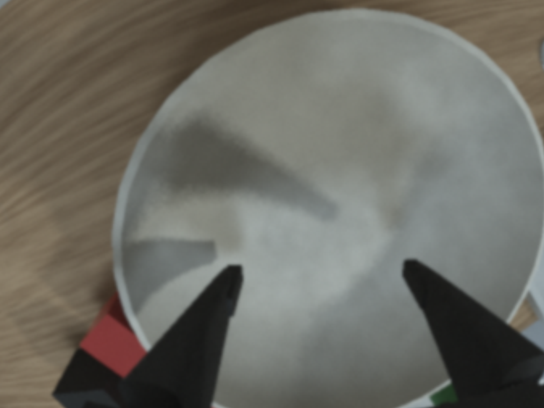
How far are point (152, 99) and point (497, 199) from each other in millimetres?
156

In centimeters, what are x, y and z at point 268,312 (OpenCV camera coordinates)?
(-0.2, 5.2, 15.1)

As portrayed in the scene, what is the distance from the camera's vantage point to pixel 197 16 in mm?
117

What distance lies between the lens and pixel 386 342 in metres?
0.151

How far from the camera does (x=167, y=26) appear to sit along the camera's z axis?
117 mm

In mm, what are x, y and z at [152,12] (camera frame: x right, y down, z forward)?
(-51, -79, 115)

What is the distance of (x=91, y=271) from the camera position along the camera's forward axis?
5.84 inches

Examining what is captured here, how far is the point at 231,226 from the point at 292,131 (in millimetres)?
47

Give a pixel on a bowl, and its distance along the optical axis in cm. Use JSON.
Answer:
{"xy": [333, 207], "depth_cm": 14.2}

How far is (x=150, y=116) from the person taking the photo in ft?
0.421

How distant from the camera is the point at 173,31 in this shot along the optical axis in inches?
4.65

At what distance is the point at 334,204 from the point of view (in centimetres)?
14.2

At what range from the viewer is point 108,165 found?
5.24 inches

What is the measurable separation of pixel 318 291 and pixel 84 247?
0.117 meters
